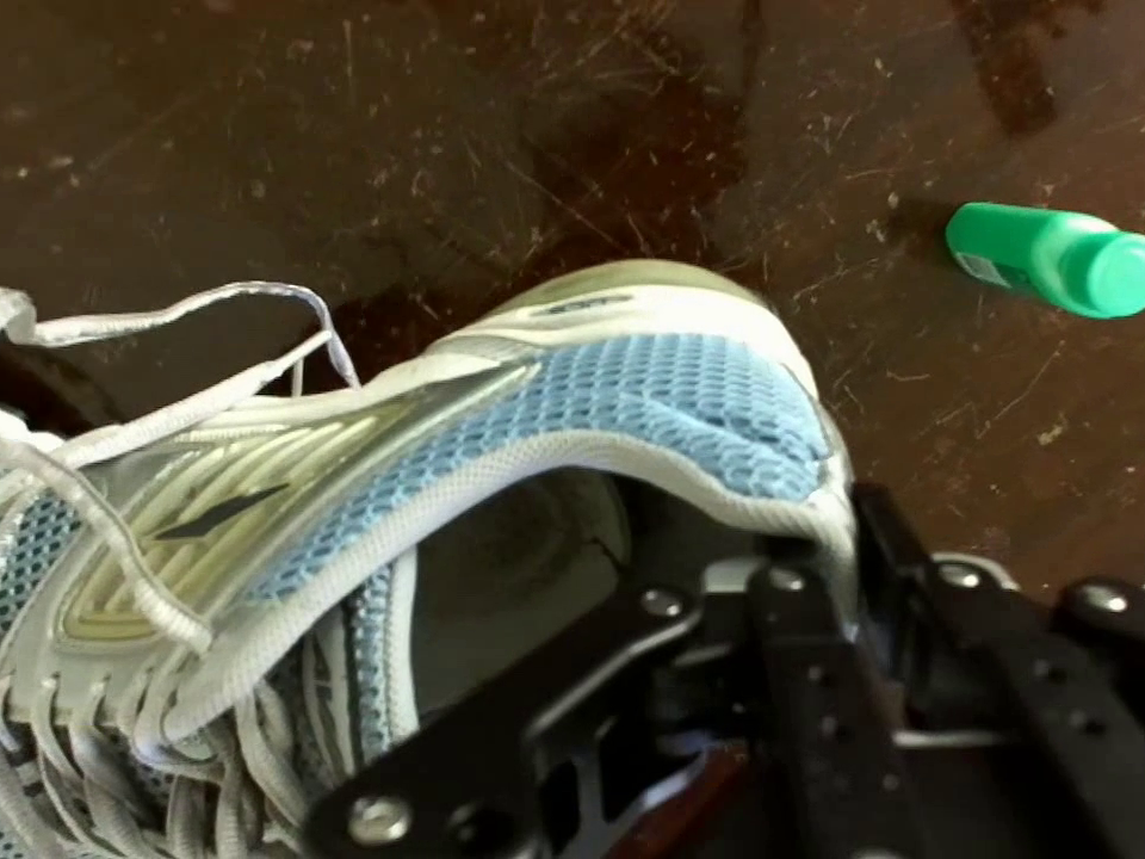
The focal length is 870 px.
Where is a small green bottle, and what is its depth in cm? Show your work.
Location: (1054, 255)
Opposite edges: (1040, 300), (1071, 211)
Span in the image = √((1071 - 1040)² + (300 - 211)²) = 94 px
True span ≈ 2.8 cm
Depth = focal length · true span / span in the image = 870 · 2.8 / 94 = 25.9 cm
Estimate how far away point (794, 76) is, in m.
0.306
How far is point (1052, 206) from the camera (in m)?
0.324
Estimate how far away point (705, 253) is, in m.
0.324
